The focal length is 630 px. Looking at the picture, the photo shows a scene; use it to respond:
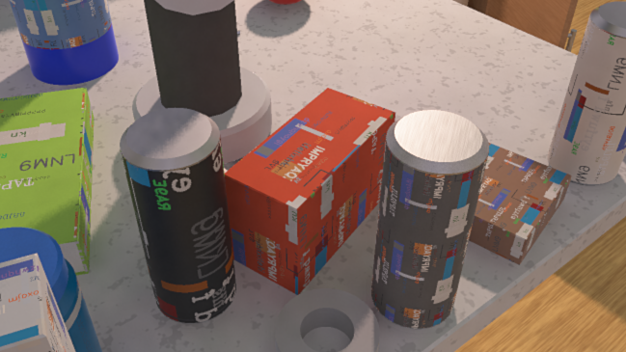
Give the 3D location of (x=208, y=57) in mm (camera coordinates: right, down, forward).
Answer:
(-80, -91, 479)

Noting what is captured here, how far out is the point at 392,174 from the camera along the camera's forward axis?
1.094 ft

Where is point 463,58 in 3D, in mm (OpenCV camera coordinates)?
(154, -121, 653)

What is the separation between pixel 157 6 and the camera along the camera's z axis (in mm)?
452

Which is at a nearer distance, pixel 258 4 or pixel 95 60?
pixel 95 60

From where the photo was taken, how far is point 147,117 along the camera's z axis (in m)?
0.343

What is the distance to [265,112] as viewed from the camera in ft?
1.725

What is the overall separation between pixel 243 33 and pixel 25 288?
52.0 cm

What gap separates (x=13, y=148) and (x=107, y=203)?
85 millimetres

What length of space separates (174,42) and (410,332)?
26.4cm

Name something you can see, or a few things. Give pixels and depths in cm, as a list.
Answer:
- can (609, 90): 44.6 cm
- box (515, 203): 45.3 cm

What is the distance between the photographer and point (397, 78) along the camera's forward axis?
62.3 centimetres

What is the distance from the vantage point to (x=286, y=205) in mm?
372

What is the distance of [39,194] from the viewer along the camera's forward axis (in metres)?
0.444

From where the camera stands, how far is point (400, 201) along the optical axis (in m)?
0.337
